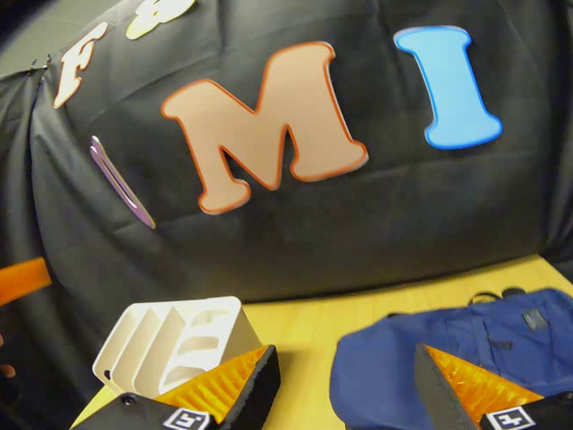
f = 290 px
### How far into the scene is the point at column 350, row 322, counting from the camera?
Somewhere near 544 mm.

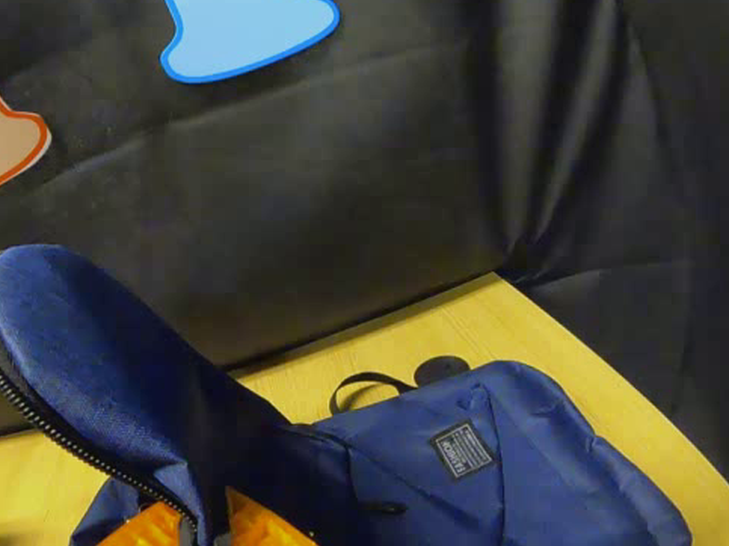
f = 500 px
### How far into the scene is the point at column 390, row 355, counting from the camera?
Somewhere near 524 mm.

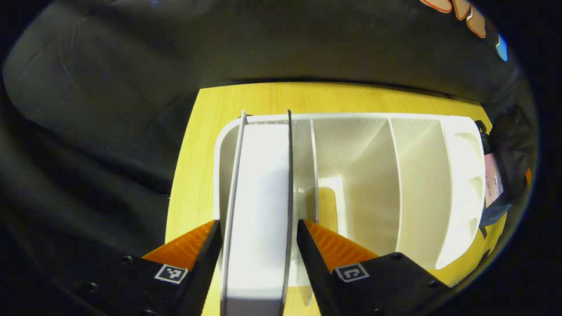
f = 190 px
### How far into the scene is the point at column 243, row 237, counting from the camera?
Somewhere near 113 mm.

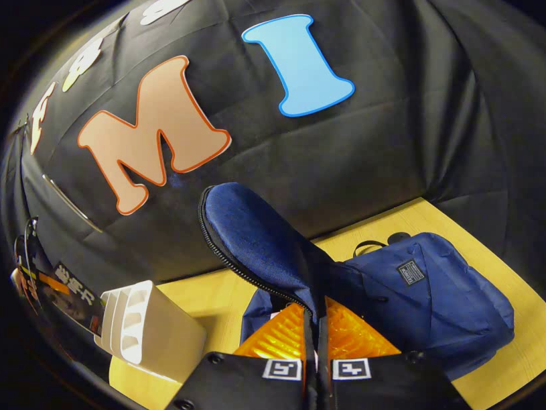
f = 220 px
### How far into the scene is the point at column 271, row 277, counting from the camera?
Somewhere near 115 mm.

